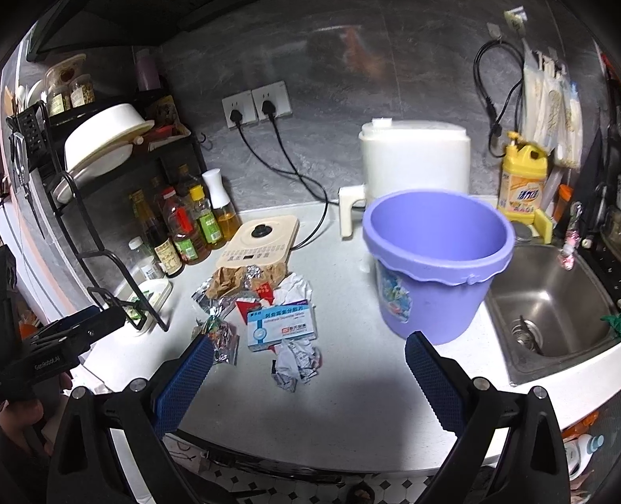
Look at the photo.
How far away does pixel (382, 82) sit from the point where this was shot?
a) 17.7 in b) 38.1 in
a
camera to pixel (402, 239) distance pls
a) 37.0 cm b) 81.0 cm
a
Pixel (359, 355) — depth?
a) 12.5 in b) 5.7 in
a
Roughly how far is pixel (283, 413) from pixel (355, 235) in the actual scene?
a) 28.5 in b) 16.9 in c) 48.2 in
b
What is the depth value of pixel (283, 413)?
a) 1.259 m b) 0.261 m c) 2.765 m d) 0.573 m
b
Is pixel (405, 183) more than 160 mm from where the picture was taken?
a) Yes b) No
a
